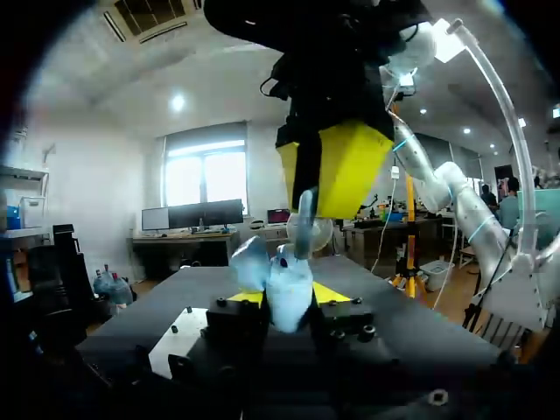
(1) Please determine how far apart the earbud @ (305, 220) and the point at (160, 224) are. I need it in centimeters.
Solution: 291.8 cm
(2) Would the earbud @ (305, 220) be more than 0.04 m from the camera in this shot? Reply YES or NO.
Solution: YES
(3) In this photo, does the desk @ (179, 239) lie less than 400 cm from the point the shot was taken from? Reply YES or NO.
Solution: YES
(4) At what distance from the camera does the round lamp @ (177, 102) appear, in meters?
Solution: 1.880 m
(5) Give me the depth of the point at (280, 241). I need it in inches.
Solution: 92.3 in
